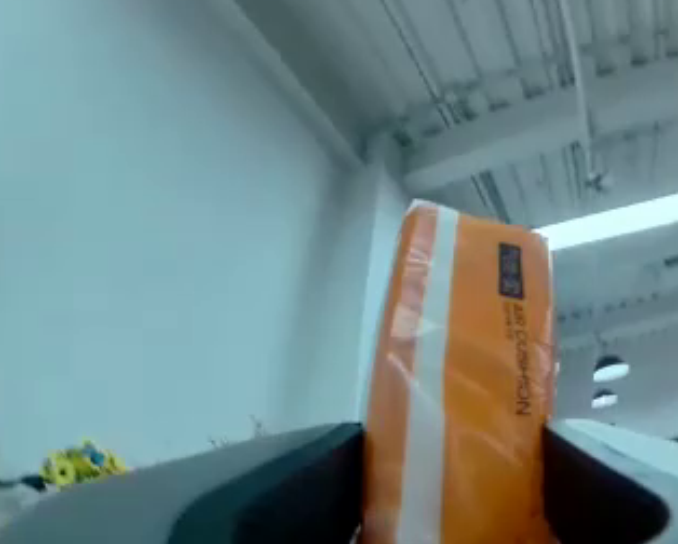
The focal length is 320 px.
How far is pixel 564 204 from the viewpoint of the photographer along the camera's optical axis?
91.82 inches

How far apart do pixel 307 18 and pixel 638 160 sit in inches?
101.88

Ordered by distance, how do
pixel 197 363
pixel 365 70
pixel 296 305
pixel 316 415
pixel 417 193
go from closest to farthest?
pixel 197 363 → pixel 316 415 → pixel 296 305 → pixel 365 70 → pixel 417 193

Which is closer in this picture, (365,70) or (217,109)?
(217,109)

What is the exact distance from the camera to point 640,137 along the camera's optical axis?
1.60m

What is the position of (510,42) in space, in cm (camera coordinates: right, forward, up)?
(88.6, 145.9, 135.7)

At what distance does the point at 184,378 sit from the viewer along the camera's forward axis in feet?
3.51

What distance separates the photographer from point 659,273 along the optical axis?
8.184 ft

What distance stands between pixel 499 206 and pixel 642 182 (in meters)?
1.31

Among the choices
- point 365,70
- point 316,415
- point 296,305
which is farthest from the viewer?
point 365,70

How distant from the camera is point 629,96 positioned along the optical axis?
1.24 m

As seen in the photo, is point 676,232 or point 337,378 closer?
point 337,378

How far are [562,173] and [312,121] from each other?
1921 mm

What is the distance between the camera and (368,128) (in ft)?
7.09

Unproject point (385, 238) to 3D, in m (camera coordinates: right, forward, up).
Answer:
(0.237, 1.707, 0.177)

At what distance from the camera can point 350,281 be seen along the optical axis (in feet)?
5.07

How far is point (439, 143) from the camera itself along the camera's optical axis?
2.01 meters

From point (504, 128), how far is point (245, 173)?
1.48m

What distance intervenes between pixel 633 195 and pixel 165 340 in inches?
132.06

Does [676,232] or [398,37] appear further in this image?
[676,232]

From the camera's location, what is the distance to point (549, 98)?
1594 millimetres

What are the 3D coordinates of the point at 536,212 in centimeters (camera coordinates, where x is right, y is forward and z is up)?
(171.6, 249.3, 54.9)

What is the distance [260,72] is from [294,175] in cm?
56.5
